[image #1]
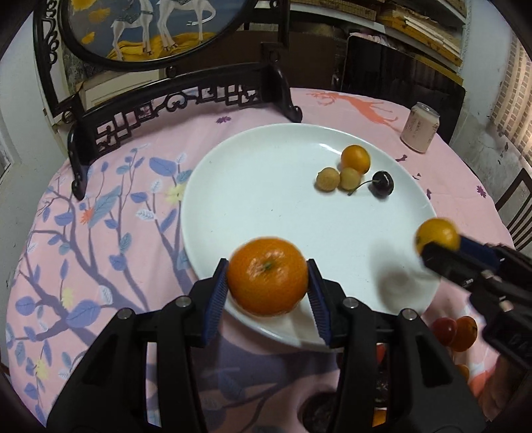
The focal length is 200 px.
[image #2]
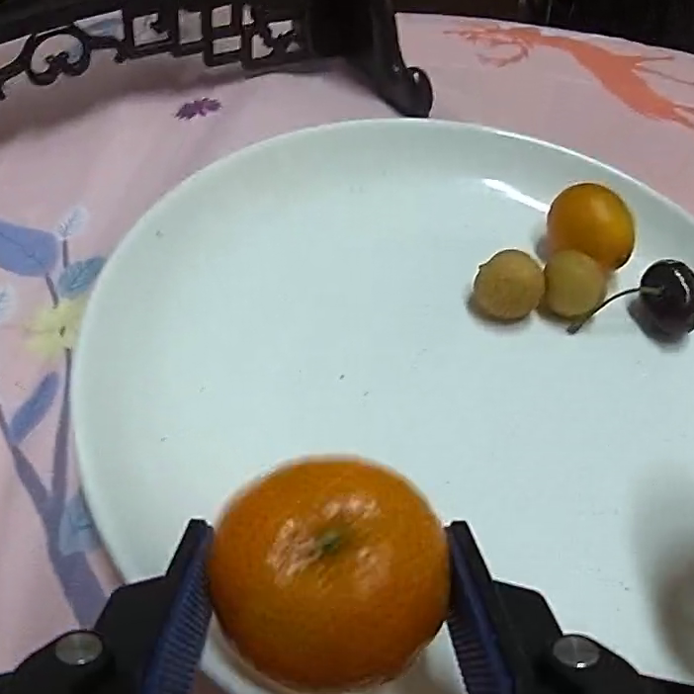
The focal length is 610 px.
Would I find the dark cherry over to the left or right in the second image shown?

right

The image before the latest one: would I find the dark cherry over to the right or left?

right

